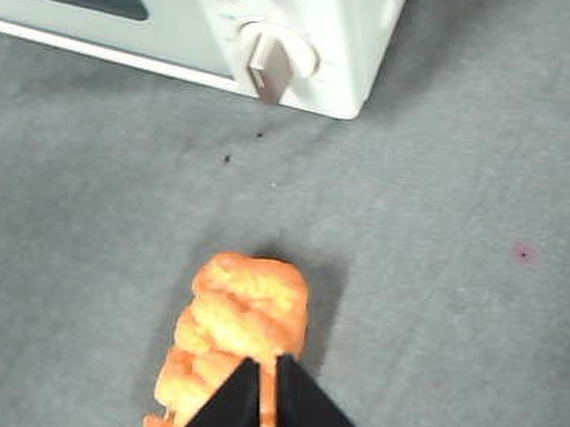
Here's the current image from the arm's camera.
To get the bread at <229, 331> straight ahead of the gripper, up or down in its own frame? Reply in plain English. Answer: The gripper should go down.
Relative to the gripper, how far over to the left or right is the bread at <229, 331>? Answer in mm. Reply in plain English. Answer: 16 millimetres left, roughly.
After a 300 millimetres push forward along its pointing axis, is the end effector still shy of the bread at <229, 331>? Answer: no
